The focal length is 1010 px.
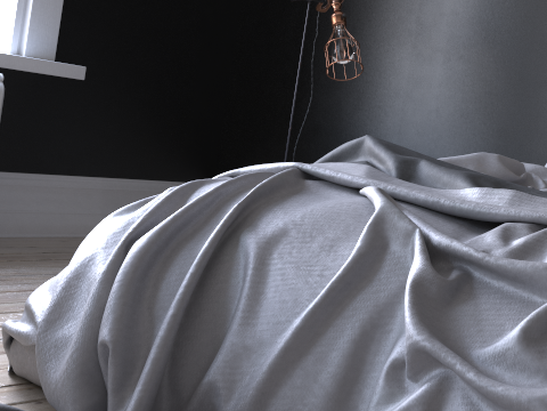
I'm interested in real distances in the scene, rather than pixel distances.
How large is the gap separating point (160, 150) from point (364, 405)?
13.2 ft

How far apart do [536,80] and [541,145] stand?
0.33 meters

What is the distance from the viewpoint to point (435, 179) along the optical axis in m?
2.78

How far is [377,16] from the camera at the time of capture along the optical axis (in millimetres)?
5567

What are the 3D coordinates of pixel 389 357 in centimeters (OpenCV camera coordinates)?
(24, 31, 207)

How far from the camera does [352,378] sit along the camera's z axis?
2143 mm

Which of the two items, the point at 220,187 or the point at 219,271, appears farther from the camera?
the point at 220,187

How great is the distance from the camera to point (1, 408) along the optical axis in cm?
243

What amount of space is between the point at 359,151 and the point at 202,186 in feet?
1.85

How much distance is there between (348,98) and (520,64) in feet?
3.57

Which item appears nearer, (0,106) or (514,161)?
(514,161)

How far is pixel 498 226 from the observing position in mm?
2314

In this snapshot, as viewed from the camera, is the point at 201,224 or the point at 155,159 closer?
the point at 201,224

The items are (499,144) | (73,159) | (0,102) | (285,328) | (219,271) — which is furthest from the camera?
(73,159)

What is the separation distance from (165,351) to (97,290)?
0.90ft

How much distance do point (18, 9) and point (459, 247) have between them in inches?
136

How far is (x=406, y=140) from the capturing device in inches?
214

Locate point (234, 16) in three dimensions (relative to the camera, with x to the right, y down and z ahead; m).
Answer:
(-0.24, -1.16, 6.23)

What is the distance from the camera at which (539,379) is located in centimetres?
186

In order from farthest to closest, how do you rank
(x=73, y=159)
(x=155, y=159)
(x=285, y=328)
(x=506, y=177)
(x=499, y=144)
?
(x=155, y=159) > (x=73, y=159) > (x=499, y=144) > (x=506, y=177) > (x=285, y=328)

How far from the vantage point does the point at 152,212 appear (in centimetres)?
265

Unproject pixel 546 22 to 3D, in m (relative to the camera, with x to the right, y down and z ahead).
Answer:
(1.36, -0.91, 4.89)

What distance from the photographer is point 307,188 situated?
2.71 metres
